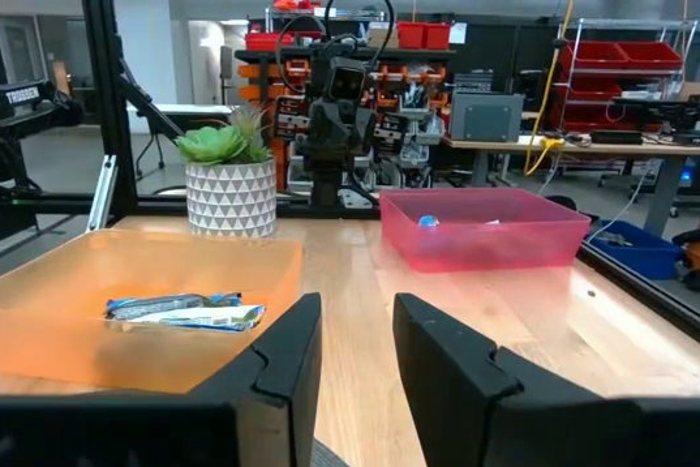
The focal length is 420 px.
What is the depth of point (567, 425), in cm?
4.4
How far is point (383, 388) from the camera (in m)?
0.352
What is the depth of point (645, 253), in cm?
252.2
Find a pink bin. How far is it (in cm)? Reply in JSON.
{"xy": [505, 230], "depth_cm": 55.5}
